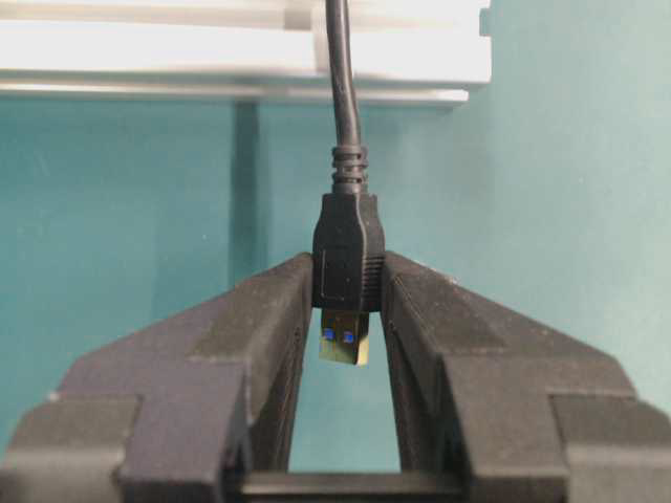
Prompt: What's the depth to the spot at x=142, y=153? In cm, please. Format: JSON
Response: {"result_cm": 18.3}

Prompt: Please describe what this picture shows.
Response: The picture shows a black cable with a USB connector held between two dark gripper fingers, in front of a teal surface with a pale horizontal bar along the top.

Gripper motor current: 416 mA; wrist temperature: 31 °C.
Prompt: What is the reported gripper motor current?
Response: The reported gripper motor current is 416 mA.

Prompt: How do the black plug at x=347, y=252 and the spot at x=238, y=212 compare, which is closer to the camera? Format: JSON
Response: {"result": "black plug at x=347, y=252"}

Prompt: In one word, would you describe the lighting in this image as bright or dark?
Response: Bright

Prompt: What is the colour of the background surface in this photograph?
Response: The background surface is teal.

